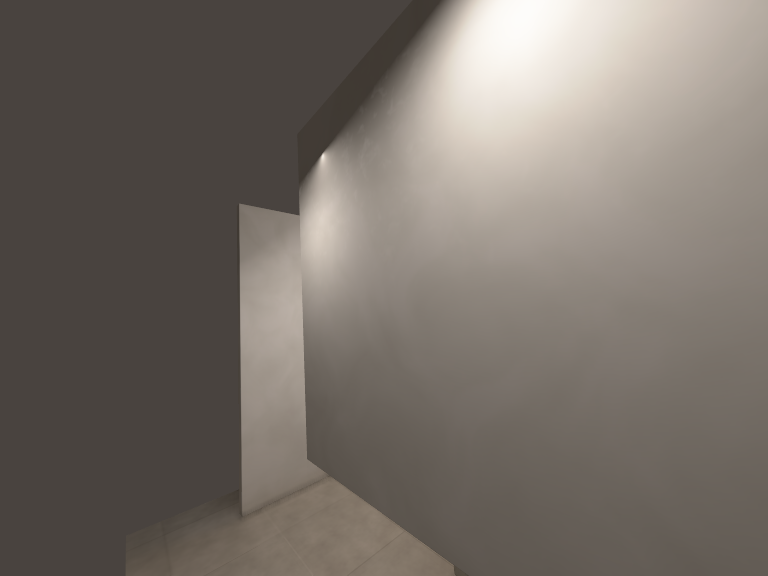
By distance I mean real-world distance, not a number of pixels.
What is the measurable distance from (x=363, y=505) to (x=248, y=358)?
145.5cm

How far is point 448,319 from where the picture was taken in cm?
78.6

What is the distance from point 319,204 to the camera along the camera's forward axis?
1.34 m

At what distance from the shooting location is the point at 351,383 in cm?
112.0

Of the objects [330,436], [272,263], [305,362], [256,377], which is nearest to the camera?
[330,436]

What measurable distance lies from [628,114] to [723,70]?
0.11 m

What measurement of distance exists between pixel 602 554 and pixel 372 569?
1664 mm

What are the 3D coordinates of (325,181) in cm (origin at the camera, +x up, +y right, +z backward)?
(48.5, -26.6, -130.3)

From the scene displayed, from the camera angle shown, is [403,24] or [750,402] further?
[403,24]

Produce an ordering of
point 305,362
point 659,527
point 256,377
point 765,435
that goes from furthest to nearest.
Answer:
1. point 256,377
2. point 305,362
3. point 659,527
4. point 765,435

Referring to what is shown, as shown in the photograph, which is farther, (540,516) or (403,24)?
(403,24)

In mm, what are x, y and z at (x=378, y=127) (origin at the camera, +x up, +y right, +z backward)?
(577, -20, -1028)

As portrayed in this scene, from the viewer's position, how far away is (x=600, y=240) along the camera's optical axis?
535mm

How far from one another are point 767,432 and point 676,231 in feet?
0.99

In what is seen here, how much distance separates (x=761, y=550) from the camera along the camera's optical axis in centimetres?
39.3

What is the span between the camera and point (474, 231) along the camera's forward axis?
73.2 centimetres

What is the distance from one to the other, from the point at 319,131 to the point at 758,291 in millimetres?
1468

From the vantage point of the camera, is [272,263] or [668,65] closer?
[668,65]

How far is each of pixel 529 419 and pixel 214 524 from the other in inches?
101.84

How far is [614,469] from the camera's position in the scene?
20.21 inches

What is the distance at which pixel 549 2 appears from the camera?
61.0 cm

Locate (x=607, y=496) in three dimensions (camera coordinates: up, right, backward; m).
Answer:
(-0.379, 0.406, -0.520)

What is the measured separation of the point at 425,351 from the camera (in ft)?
2.77
